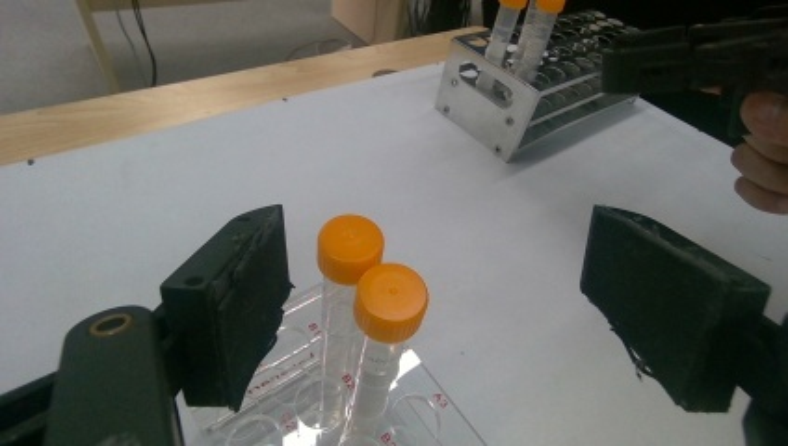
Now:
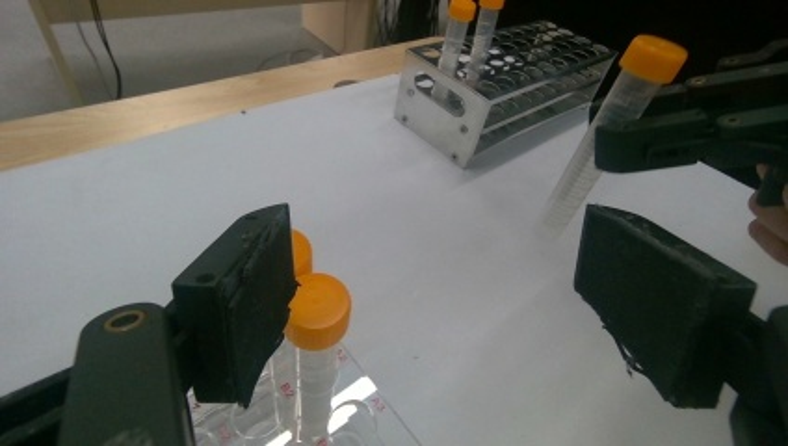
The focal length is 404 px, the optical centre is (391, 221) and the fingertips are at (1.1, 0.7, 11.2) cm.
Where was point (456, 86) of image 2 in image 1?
[504, 76]
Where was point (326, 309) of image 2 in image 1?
[403, 300]
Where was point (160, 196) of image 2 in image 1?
[206, 181]
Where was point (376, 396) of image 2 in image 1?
[438, 392]
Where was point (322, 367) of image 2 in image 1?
[388, 360]
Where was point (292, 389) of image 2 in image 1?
[353, 380]
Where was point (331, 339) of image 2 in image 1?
[406, 331]
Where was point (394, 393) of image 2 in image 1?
[445, 388]
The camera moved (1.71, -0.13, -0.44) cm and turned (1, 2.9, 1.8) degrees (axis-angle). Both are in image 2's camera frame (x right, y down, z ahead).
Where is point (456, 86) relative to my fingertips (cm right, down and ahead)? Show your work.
Same point in image 1: (504, 76)
Lens distortion: small
Corrected for the turn = (504, 76) rotated by (-1, -2.9, -1.8) degrees = (477, 83)
Parallax in x = 477 − 456 = 21 px
Pixels from centre = 477 − 391 = 86 px
Depth = (focal length × move right − pixels from centre × move ahead) ÷ parallax = (404 × 1.71 − 86 × (-0.44)) ÷ 21 = (690.84 − (-37.84)) ÷ 21 = 728.68 ÷ 21 = 34.7 cm
Right of the camera = (x − centre x) × depth ÷ focal length = (456 − 391) × 34.7 ÷ 404 = 5.6 cm
Down from the camera = (y − centre y) × depth ÷ focal length = (86 − 221) × 34.7 ÷ 404 = -11.6 cm
Offset = (right, down, depth) − fingertips = (5.6, -11.6, 34.7) − (1.1, 0.7, 11.2) = (4.5, -12.3, 23.5) cm
If I closed now, would that point be between the fingertips? no
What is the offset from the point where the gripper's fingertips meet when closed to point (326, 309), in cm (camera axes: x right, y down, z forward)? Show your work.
Same point in image 1: (403, 300)
Lens distortion: small
Corrected for the turn = (403, 300) rotated by (-1, -2.9, -1.8) degrees = (385, 307)
Parallax in x = 385 − 326 = 59 px
Pixels from centre = 385 − 391 = -6 px
Depth = (focal length × move right − pixels from centre × move ahead) ÷ parallax = (404 × 1.71 − (-6) × (-0.44)) ÷ 59 = (690.84 − 2.64) ÷ 59 = 688.2 ÷ 59 = 11.7 cm
Right of the camera = (x − centre x) × depth ÷ focal length = (326 − 391) × 11.7 ÷ 404 = -1.9 cm
Down from the camera = (y − centre y) × depth ÷ focal length = (309 − 221) × 11.7 ÷ 404 = 2.5 cm
Offset = (right, down, depth) − fingertips = (-1.9, 2.5, 11.7) − (1.1, 0.7, 11.2) = (-3.0, 1.8, 0.5) cm
If I closed now, would that point be between the fingertips? no
